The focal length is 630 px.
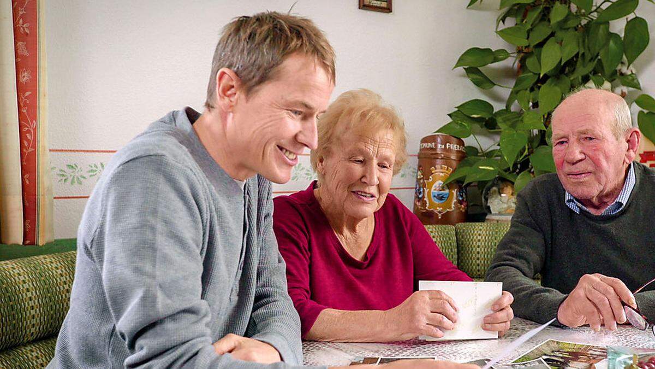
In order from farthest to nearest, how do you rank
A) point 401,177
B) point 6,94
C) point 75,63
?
point 401,177, point 75,63, point 6,94

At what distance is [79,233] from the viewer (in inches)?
38.8

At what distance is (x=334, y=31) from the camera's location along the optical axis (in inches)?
119

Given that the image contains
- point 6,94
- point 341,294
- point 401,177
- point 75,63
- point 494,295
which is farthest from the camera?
point 401,177

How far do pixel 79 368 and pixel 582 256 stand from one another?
147 centimetres

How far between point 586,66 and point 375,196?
183 cm

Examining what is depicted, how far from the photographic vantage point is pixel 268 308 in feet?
4.29

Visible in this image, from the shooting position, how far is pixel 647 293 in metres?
1.59

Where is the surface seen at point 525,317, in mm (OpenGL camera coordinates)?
(511, -343, -1626)

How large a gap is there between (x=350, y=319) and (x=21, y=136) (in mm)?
1351

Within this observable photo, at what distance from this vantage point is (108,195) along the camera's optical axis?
918 mm

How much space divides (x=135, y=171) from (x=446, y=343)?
2.64 feet

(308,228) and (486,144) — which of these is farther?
(486,144)

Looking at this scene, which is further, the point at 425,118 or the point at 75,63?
the point at 425,118

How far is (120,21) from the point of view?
2535 millimetres

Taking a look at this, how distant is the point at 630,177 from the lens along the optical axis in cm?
191

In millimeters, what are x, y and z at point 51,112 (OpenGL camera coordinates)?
(-1048, 274, -2396)

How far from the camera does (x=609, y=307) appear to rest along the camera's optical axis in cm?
146

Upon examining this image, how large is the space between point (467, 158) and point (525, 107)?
382 mm

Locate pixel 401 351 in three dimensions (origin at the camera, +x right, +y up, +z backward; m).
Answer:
(0.16, -0.35, -1.34)

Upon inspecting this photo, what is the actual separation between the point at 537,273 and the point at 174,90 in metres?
1.62

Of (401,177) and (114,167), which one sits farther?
(401,177)

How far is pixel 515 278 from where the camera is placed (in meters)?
1.74
